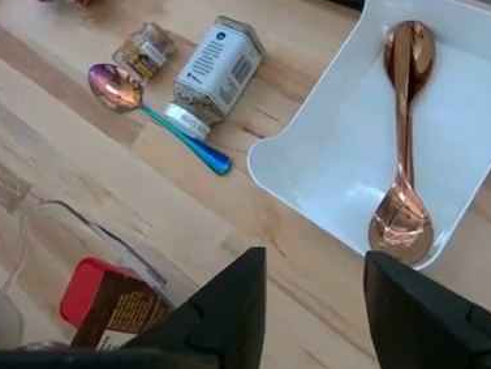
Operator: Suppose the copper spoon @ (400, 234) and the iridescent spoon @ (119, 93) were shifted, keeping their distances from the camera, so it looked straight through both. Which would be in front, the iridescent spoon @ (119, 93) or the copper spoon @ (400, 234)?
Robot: the copper spoon
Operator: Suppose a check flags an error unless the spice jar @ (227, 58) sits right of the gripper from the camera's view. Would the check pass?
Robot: no
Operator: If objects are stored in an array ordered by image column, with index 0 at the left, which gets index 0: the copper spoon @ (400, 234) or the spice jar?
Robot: the spice jar
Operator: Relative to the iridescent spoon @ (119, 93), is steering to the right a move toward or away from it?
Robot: away from
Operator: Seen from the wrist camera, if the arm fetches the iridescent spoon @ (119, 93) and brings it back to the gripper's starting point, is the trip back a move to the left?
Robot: no
